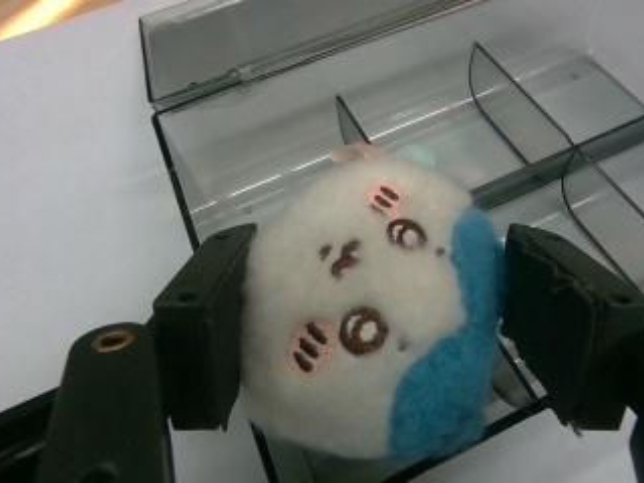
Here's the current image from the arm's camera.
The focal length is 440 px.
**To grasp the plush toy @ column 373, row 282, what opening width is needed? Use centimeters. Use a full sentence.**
To grasp the plush toy @ column 373, row 282, the gripper must open about 4.6 cm.

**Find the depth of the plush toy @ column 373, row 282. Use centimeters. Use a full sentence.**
In camera coordinates, the plush toy @ column 373, row 282 has a depth of 7.3 cm.

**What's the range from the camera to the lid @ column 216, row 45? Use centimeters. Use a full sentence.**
Looking through the camera, the lid @ column 216, row 45 is about 22.1 cm away.

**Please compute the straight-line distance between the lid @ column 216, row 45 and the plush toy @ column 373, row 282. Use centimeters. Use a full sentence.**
The vector from the lid @ column 216, row 45 to the plush toy @ column 373, row 282 has a length of 19.5 cm.

